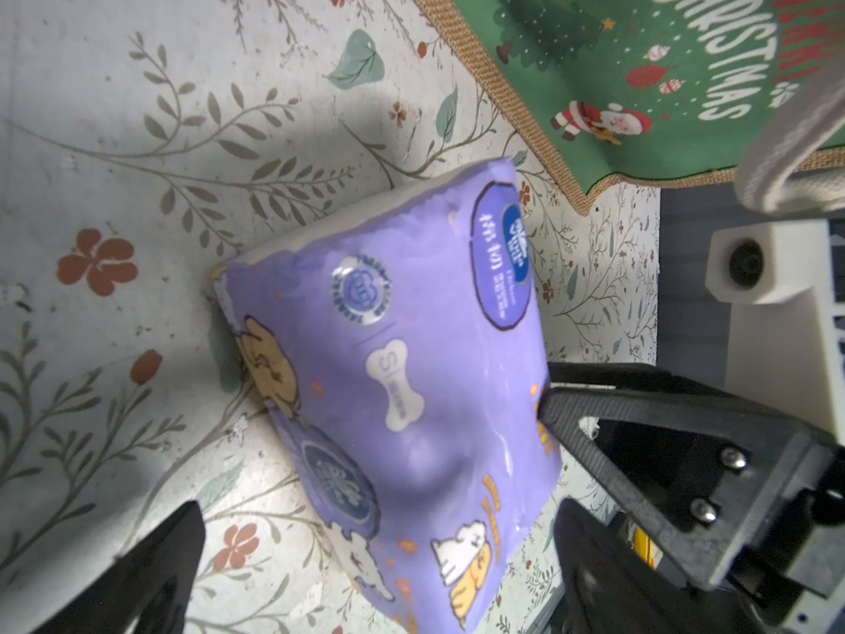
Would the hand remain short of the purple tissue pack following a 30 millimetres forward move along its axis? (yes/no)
No.
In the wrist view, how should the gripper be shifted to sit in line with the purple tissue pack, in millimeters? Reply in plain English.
For the TCP to aim directly at the purple tissue pack, the required in-plane correction is 1 millimetre right and 49 millimetres up.
